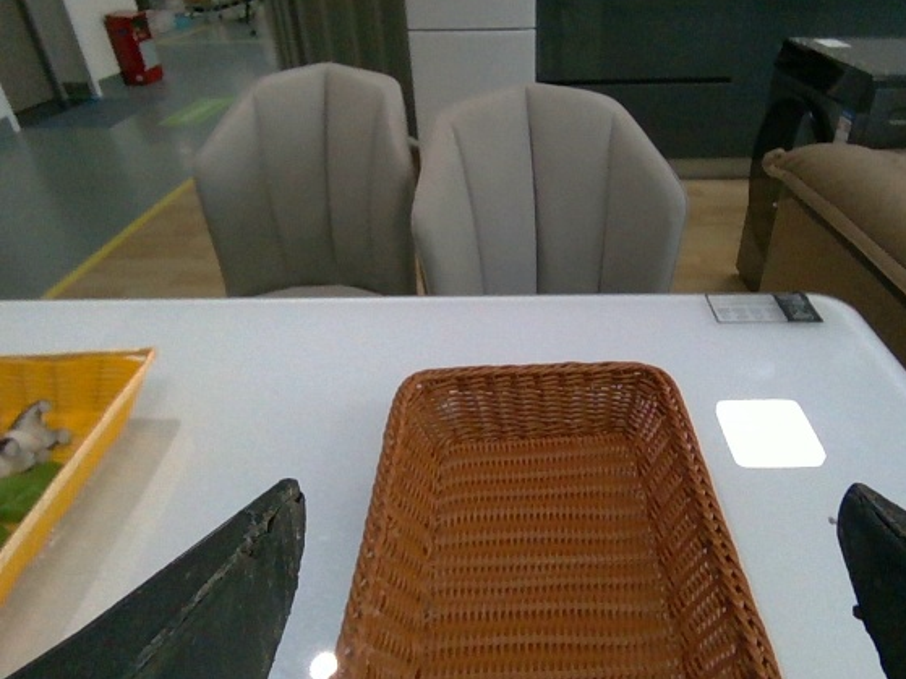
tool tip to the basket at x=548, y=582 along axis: 0.242 metres
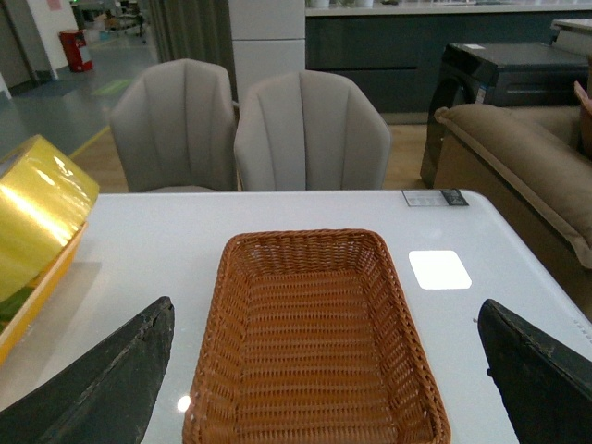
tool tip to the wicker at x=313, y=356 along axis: 0.240 metres
